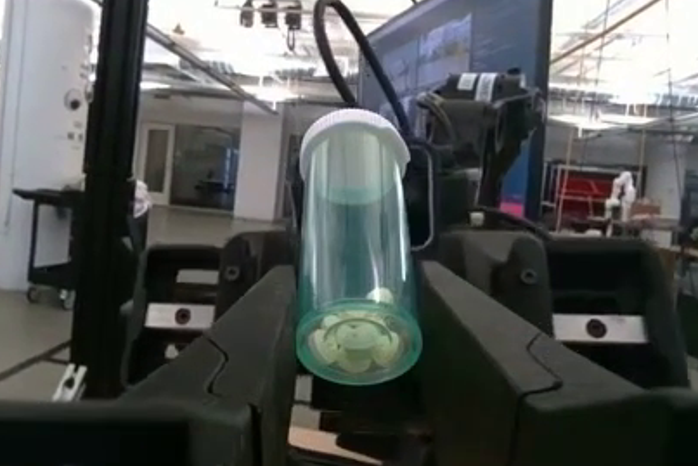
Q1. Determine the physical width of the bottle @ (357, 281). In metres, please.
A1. Approximately 0.020 metres.

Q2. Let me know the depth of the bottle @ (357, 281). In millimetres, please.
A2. Around 95 millimetres.

